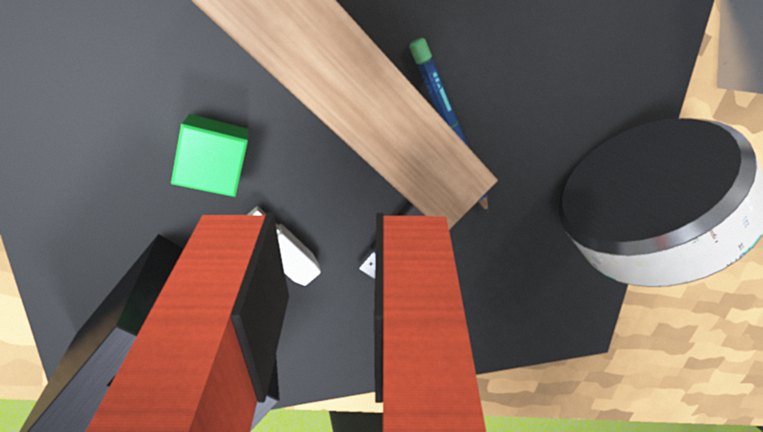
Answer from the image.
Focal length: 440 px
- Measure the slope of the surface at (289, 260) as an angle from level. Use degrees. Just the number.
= 0
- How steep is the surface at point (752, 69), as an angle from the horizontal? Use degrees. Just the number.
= 90
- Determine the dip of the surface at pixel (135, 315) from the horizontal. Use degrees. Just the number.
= 90
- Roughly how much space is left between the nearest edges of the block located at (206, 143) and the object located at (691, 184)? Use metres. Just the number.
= 0.160
